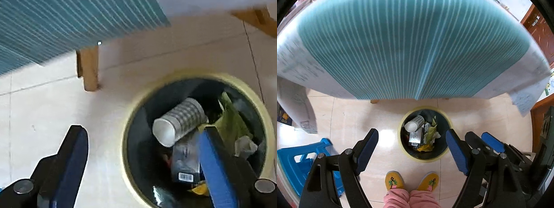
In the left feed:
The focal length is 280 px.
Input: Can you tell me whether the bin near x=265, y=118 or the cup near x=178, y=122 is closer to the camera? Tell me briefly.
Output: I'd say the bin.
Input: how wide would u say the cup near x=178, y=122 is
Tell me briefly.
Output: Probably around 53 mm.
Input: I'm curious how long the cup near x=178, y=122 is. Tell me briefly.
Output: It's 102 mm long.
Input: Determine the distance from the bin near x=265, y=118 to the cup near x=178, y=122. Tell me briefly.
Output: Straight line: 165 mm.
